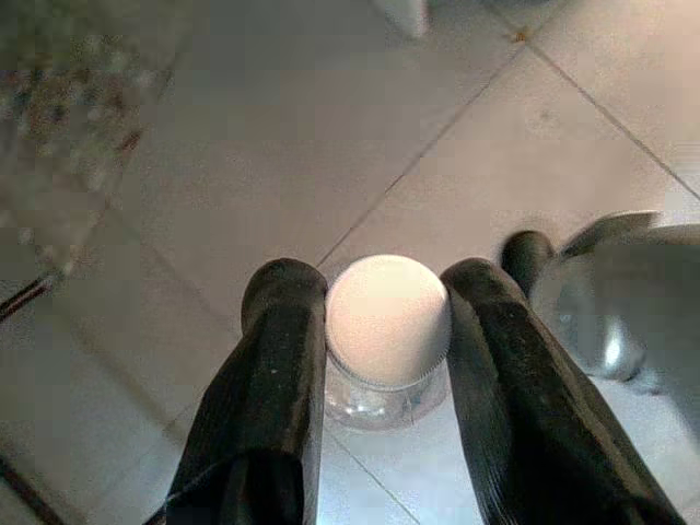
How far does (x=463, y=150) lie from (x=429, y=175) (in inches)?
2.15

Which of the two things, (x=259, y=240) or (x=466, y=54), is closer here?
(x=466, y=54)

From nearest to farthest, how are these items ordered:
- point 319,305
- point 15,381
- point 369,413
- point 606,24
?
1. point 319,305
2. point 369,413
3. point 606,24
4. point 15,381

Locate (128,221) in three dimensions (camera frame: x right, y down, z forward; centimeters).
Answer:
(-37.3, -6.7, 73.3)

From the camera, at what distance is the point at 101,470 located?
32.71 inches

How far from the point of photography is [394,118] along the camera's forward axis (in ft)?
1.97

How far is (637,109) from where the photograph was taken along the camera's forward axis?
0.54m

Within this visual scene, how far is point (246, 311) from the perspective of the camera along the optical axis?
0.09 metres

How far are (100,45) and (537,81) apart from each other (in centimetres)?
66.2

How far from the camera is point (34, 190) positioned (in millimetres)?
778

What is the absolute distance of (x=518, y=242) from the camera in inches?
22.48

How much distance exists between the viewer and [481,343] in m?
0.07

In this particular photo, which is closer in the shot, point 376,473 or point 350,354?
point 350,354

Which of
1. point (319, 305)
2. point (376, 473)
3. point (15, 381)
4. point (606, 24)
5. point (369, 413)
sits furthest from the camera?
point (15, 381)

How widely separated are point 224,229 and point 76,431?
1.701ft

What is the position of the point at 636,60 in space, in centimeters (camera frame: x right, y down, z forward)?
(34.5, -24.6, 53.6)

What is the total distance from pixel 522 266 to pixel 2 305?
833 millimetres

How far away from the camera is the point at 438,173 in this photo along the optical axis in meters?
0.60

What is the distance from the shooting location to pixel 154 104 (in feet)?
2.26

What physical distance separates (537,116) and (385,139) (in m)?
0.20

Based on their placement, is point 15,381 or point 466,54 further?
point 15,381

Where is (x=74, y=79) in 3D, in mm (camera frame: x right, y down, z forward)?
(-454, -298, 718)

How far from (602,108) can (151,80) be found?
2.119 ft
